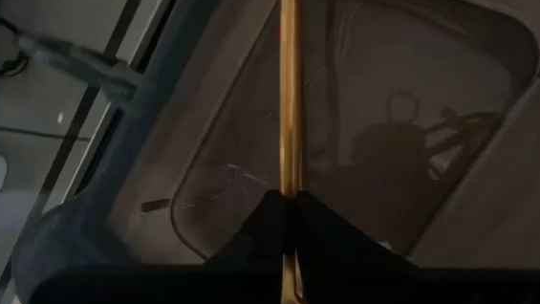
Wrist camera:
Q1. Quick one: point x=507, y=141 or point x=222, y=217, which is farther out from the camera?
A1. point x=222, y=217

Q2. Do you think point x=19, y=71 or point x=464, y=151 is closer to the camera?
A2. point x=464, y=151

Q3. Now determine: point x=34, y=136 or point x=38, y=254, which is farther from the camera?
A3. point x=34, y=136

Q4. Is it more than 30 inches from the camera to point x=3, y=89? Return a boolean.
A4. true

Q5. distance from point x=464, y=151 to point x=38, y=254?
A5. about 10 inches

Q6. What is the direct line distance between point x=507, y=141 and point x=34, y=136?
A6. about 71 inches

